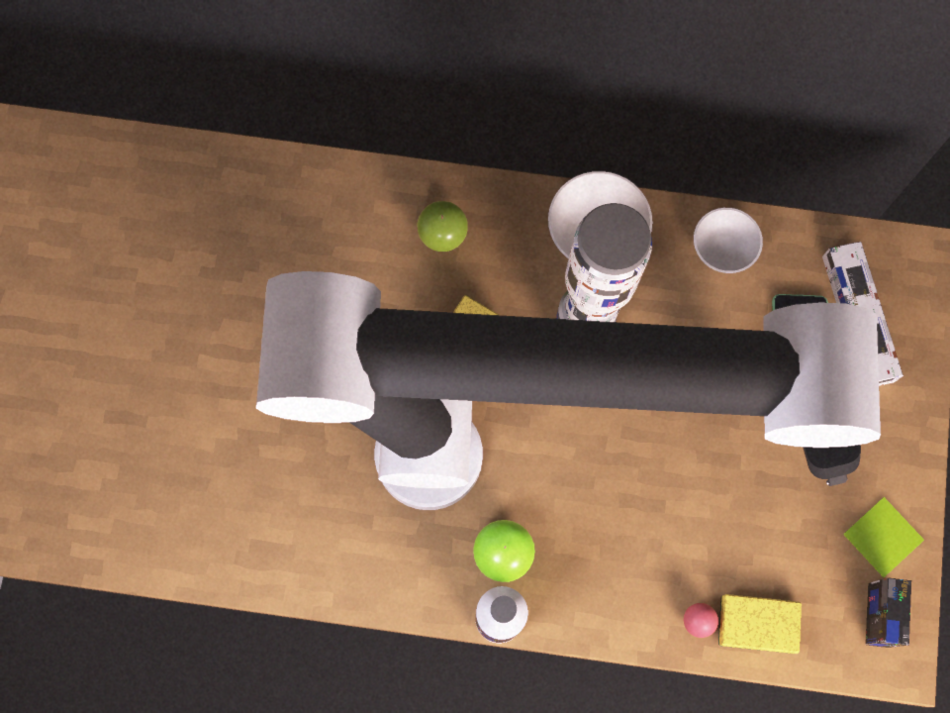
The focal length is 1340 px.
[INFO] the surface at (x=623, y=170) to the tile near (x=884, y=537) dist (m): 0.80
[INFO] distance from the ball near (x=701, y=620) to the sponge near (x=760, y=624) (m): 0.08
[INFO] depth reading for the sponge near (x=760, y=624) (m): 1.67
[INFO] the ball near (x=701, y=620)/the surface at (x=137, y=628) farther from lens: surface at (x=137, y=628)
